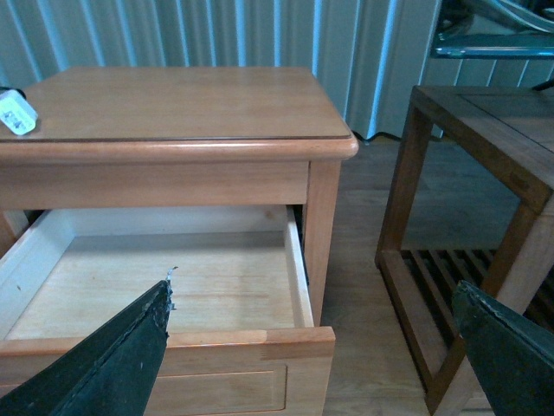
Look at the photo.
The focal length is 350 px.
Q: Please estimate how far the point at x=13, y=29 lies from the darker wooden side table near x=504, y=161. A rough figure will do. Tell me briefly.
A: Roughly 172 cm in a straight line.
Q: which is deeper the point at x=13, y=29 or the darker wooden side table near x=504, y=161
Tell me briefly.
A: Farther: the point at x=13, y=29
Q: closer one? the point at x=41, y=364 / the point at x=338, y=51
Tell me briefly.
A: The point at x=41, y=364.
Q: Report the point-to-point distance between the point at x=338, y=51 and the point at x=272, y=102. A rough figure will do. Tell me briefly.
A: Roughly 109 cm in a straight line.
